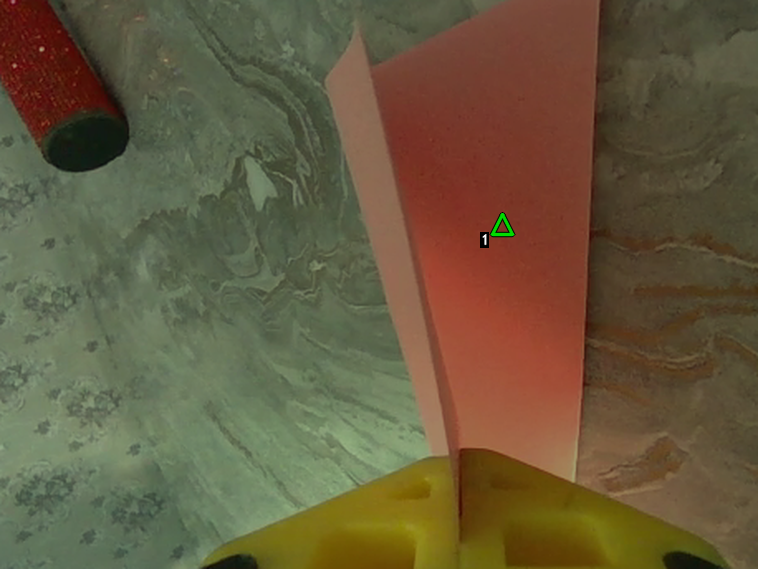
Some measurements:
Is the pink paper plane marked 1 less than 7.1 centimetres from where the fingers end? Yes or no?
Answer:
yes
